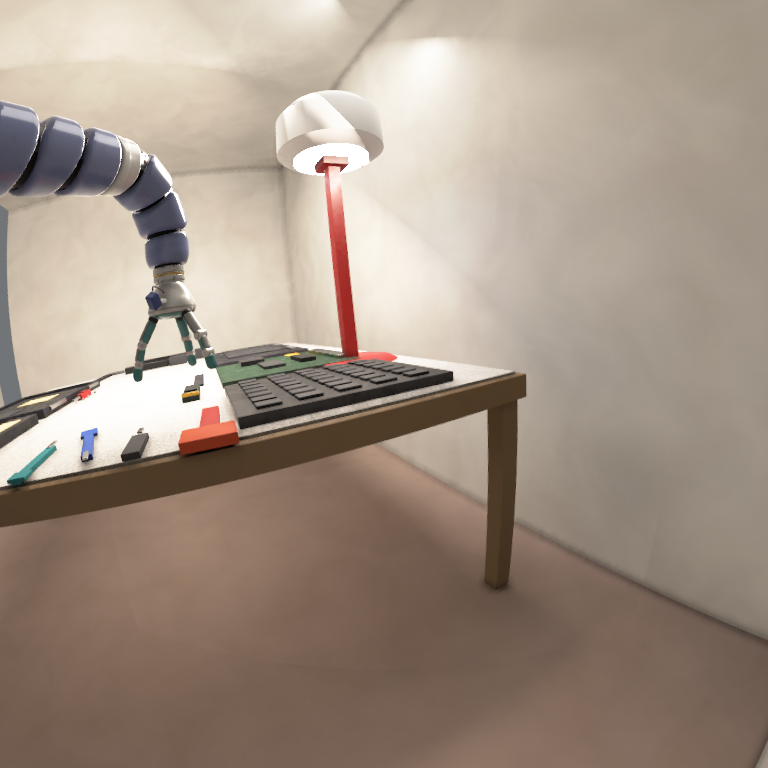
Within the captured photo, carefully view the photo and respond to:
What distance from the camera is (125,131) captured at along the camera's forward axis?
183.9 cm

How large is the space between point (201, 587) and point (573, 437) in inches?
57.01

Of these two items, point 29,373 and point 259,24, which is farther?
point 29,373

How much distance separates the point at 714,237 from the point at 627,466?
695mm

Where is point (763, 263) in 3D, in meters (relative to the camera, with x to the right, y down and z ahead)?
(0.856, -0.272, 0.462)

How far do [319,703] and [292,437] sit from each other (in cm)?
72.2

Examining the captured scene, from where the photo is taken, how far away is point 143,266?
9.649ft

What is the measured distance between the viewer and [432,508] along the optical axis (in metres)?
1.598

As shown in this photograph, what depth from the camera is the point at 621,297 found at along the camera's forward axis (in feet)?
2.776

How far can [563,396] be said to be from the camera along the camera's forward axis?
1100 millimetres

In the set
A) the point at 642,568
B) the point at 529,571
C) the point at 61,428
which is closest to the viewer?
the point at 61,428

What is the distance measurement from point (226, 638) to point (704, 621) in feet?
4.839

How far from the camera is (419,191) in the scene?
1538 millimetres

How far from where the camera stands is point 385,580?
3.772ft

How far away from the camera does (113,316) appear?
2.863m

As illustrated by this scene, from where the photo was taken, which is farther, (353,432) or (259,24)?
(259,24)

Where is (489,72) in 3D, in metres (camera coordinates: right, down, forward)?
(0.399, -1.177, 0.976)

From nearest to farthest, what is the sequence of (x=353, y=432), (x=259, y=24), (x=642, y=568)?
(x=353, y=432) < (x=642, y=568) < (x=259, y=24)

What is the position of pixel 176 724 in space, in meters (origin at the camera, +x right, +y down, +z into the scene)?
(-0.534, 0.877, 0.526)

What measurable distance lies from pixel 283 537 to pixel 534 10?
2.313 meters

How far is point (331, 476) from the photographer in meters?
2.042

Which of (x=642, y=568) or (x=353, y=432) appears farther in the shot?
(x=642, y=568)

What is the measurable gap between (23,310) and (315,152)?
3.631m
